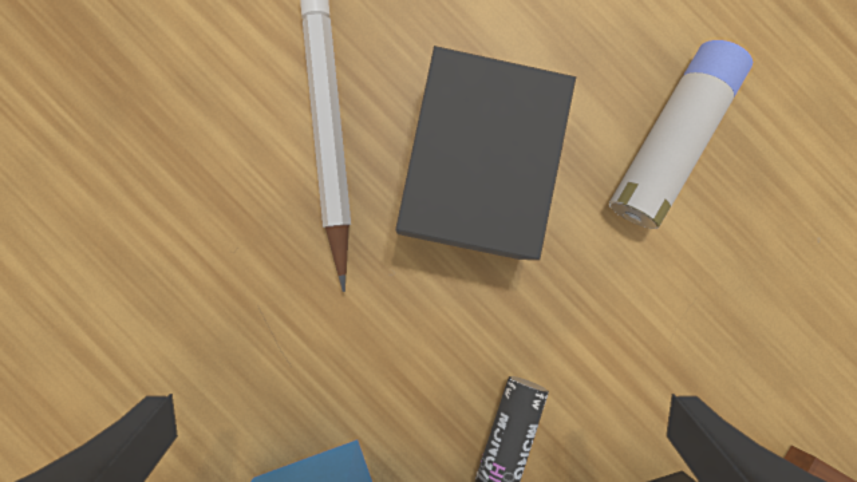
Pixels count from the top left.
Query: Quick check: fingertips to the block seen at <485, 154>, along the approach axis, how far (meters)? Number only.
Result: 0.058
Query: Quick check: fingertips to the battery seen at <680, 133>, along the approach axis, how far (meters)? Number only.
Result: 0.075
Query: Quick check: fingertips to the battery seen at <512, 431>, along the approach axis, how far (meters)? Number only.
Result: 0.049
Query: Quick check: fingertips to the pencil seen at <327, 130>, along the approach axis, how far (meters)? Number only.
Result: 0.081
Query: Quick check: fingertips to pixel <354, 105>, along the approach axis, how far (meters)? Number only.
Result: 0.093
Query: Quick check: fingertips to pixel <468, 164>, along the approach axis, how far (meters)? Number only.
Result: 0.057
